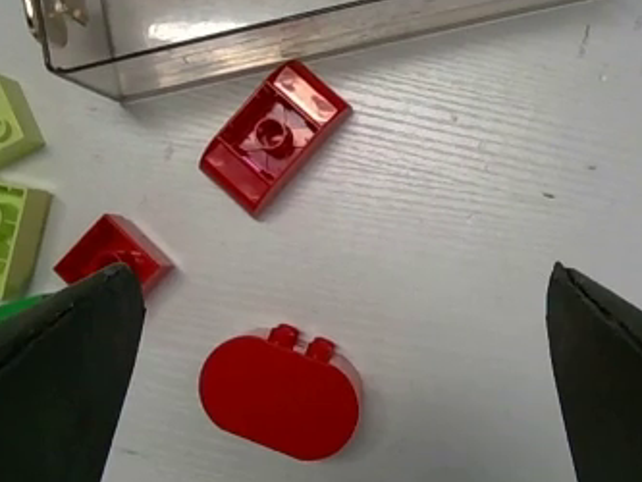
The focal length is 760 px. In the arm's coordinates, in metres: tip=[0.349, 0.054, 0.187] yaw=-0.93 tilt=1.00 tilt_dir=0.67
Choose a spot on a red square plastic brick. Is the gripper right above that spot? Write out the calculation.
Red square plastic brick: at (286, 120)
Where the gripper would land: (380, 285)
Error right in the image ~ -0.039 m
Error up in the image ~ 0.068 m
Image right, in the arm's axes = (cos(yaw), sin(yaw)) = (cos(-0.93), sin(-0.93)) = (0.598, -0.802)
Image up, in the arm's axes = (-sin(yaw), cos(yaw)) = (0.802, 0.598)
Move = error right * image right + error up * image up = -0.039 * (0.598, -0.802) + 0.068 * (0.802, 0.598) = (0.031, 0.072) m
Goal = tip + move = (0.349, 0.054) + (0.031, 0.072) = (0.380, 0.126) m
Distance to move = sqrt(0.031**2 + 0.072**2) = 0.078 m
Lined up (within 0.02 m)? 0.078 >= 0.02, so no
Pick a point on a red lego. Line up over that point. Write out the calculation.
Red lego: at (286, 396)
Where the gripper would land: (380, 285)
Error right in the image ~ -0.034 m
Error up in the image ~ -0.043 m
Image right, in the arm's axes = (cos(yaw), sin(yaw)) = (cos(-0.93), sin(-0.93)) = (0.598, -0.802)
Image up, in the arm's axes = (-sin(yaw), cos(yaw)) = (0.802, 0.598)
Move = error right * image right + error up * image up = -0.034 * (0.598, -0.802) + (-0.043) * (0.802, 0.598) = (-0.055, 0.002) m
Goal = tip + move = (0.349, 0.054) + (-0.055, 0.002) = (0.294, 0.056) m
Distance to move = sqrt((-0.055)**2 + 0.002**2) = 0.055 m
Lined up already (within 0.02 m)? 0.055 >= 0.02, so no
